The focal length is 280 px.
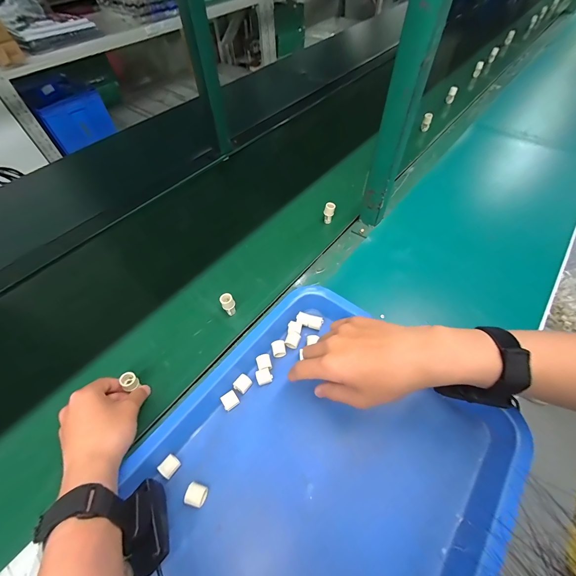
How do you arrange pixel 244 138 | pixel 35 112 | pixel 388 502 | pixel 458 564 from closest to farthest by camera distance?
pixel 458 564 < pixel 388 502 < pixel 244 138 < pixel 35 112

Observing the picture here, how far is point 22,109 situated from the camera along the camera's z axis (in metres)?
1.509

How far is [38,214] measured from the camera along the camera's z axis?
34.76 inches

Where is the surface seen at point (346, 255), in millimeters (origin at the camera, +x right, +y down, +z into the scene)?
(109, -62, 530)

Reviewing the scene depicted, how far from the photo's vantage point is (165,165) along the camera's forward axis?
1106mm

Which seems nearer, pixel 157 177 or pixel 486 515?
pixel 486 515

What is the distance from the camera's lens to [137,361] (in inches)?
16.23

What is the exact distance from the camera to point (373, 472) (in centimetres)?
34.6

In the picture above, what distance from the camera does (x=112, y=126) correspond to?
6.021ft

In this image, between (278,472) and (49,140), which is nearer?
(278,472)

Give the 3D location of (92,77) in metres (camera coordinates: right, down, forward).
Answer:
(-1.391, -1.496, 2.005)

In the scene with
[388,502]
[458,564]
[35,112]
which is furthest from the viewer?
[35,112]

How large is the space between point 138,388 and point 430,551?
388 mm

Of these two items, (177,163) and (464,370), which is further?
(177,163)

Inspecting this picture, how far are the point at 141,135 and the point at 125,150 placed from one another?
79 mm

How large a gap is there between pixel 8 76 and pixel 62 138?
1.041ft

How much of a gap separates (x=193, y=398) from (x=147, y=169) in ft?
3.362

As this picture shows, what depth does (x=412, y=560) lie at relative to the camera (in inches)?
11.68

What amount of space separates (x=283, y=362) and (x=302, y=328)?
6.2 centimetres

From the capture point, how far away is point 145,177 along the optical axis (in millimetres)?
1084

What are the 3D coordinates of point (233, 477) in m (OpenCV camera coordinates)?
(-0.065, 0.230, 0.341)

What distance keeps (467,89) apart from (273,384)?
1.311m

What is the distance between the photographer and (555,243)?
699 millimetres
